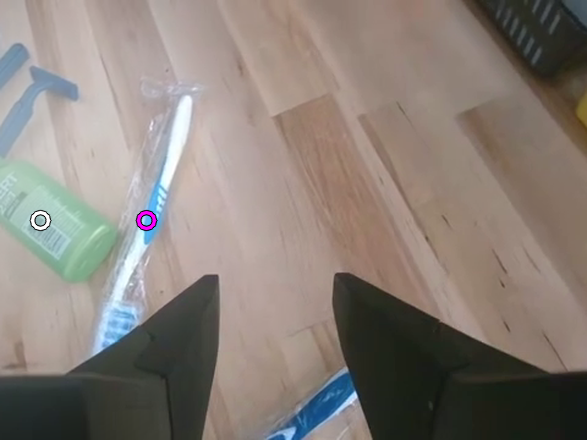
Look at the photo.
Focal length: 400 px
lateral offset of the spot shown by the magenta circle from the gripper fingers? 6.5cm left
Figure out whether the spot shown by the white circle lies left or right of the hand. left
